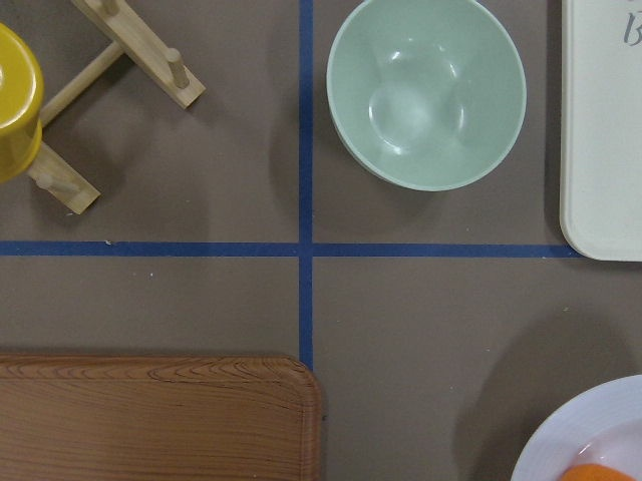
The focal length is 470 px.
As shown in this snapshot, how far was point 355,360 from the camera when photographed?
1.131 ft

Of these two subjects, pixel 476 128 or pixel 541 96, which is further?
pixel 541 96

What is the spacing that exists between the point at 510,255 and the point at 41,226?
1.118ft

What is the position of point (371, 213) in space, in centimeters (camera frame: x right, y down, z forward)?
(3.8, -2.1, 34.9)

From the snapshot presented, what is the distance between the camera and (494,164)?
30.2cm

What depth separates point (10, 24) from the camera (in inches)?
12.26

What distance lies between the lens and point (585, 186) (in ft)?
1.22

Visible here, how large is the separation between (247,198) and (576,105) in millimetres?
272

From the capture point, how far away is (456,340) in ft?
1.17

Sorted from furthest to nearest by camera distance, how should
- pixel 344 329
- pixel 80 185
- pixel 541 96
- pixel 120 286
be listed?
pixel 541 96 → pixel 344 329 → pixel 120 286 → pixel 80 185

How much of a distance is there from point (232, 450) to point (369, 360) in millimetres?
114

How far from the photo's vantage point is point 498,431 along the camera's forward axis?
36.1cm

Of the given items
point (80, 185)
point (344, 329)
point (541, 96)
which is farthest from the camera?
point (541, 96)

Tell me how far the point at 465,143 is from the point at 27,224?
30.5 cm

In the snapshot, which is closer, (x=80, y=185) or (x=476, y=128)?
(x=80, y=185)

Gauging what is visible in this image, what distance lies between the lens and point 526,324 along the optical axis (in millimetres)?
367

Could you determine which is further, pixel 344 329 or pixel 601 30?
pixel 601 30

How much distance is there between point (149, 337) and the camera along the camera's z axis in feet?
1.06

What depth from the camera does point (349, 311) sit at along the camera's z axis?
0.34 m

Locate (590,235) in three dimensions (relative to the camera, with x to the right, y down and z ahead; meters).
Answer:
(0.216, -0.005, 0.373)

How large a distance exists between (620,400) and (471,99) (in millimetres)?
248

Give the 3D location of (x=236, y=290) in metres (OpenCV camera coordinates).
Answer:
(-0.060, 0.034, 0.332)

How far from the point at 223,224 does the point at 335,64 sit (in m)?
0.13
